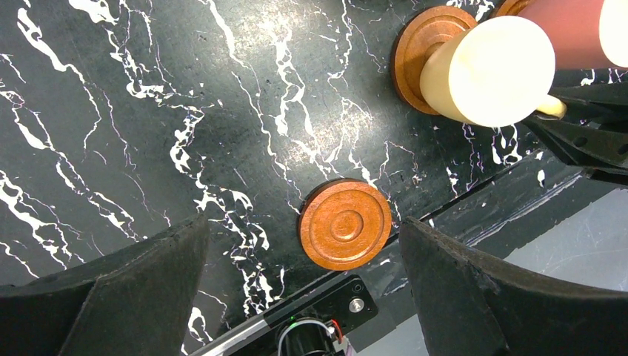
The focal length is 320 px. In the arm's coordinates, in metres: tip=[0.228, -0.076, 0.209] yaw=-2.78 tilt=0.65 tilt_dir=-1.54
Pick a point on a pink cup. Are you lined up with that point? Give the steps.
Pink cup: at (583, 25)
Going straight down, the gripper lands at: (260, 148)
Gap right in the image ≈ 0.261 m
Gap up in the image ≈ 0.112 m
Image right, in the arm's axes = (cos(yaw), sin(yaw)) = (cos(-2.78), sin(-2.78)) = (-0.935, -0.354)
Image up, in the arm's axes = (-sin(yaw), cos(yaw)) = (0.354, -0.935)
Move = gap right · image right + gap up · image up = 0.261 · (-0.935, -0.354) + 0.112 · (0.354, -0.935) = (-0.204, -0.197) m
Target = tip + move = (0.228, -0.076) + (-0.204, -0.197) = (0.024, -0.273) m
Distance to move = √((-0.204)² + (-0.197)²) = 0.284 m
Lined up (within 0.02 m)? 0.284 ≥ 0.02, so no
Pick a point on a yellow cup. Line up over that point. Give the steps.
Yellow cup: at (487, 74)
Going straight down, the gripper lands at: (260, 148)
Gap right in the image ≈ 0.160 m
Gap up in the image ≈ 0.071 m
Image right, in the arm's axes = (cos(yaw), sin(yaw)) = (cos(-2.78), sin(-2.78)) = (-0.935, -0.354)
Image up, in the arm's axes = (-sin(yaw), cos(yaw)) = (0.354, -0.935)
Move = gap right · image right + gap up · image up = 0.160 · (-0.935, -0.354) + 0.071 · (0.354, -0.935) = (-0.124, -0.123) m
Target = tip + move = (0.228, -0.076) + (-0.124, -0.123) = (0.104, -0.199) m
Distance to move = √((-0.124)² + (-0.123)²) = 0.175 m
Lined up before the move (within 0.02 m)? 0.175 ≥ 0.02, so no
